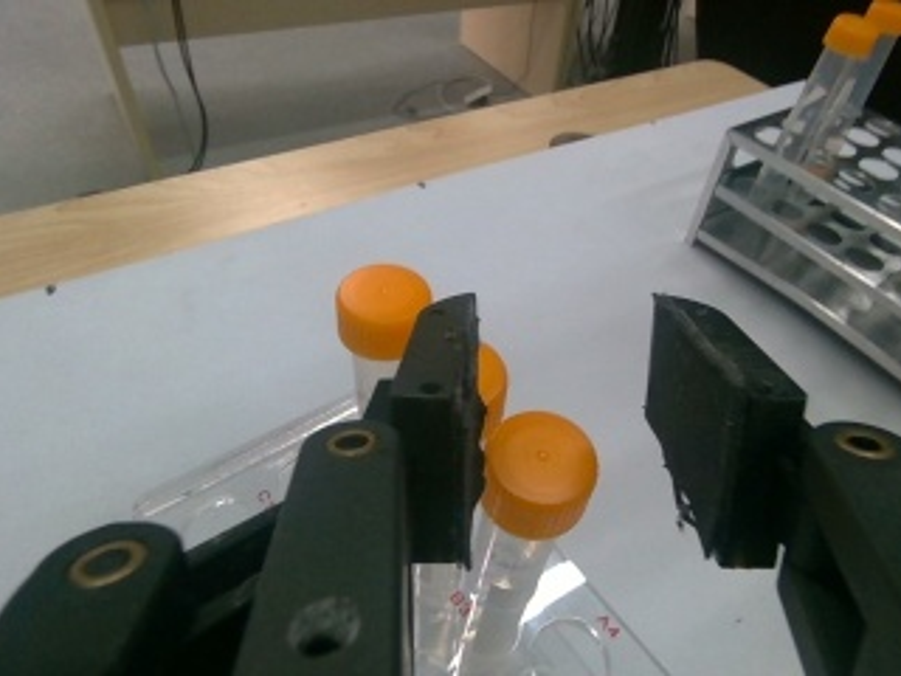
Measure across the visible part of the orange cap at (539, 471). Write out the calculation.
Physical size: about 2.2 cm
Edges: (535, 539), (544, 413)
Size in pixels = sqrt((544 - 535)^2 + (539 - 413)^2) = 126 px
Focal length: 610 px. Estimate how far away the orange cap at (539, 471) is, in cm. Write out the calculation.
Distance = focal length * physical size / size in pixels = 610 * 2.2 / 126 = 10.7 cm
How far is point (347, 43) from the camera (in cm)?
221.0
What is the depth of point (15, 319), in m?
0.270
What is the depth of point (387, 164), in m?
0.428
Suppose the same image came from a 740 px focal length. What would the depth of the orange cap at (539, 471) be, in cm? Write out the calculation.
Distance = focal length * physical size / size in pixels = 740 * 2.2 / 126 = 12.9 cm
